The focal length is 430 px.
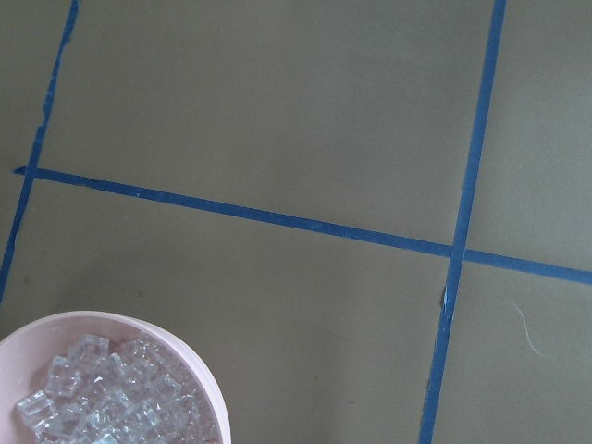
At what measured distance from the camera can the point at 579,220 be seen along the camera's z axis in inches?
13.84

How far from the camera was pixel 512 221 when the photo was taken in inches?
14.07

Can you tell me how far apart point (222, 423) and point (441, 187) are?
0.25m

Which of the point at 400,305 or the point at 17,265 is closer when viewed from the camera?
the point at 400,305

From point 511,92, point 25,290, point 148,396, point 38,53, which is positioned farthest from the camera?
point 38,53

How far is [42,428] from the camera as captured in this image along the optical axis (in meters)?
0.34

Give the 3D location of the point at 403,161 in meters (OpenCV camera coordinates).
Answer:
(0.093, -0.052, 0.373)

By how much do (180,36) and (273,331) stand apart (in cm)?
29.1

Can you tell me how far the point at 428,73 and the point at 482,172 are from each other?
0.327 ft

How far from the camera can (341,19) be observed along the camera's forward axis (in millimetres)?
394

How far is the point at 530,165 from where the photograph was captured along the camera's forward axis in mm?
361

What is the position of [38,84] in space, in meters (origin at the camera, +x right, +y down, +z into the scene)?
(-0.257, -0.135, 0.424)

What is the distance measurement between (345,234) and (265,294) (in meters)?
0.09

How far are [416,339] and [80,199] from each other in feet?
1.08

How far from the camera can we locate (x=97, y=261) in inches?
15.61

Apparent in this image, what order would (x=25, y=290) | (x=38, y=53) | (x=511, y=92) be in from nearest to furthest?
(x=511, y=92) < (x=25, y=290) < (x=38, y=53)

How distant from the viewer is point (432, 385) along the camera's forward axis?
0.35 metres

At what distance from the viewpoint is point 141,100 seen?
0.41m

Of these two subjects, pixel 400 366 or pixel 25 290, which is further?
pixel 25 290

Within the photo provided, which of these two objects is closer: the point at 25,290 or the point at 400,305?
the point at 400,305

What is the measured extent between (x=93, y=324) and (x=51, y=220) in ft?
0.47

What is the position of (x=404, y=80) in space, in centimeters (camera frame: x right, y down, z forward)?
(9.6, -12.4, 38.1)

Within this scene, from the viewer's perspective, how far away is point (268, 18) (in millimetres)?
402
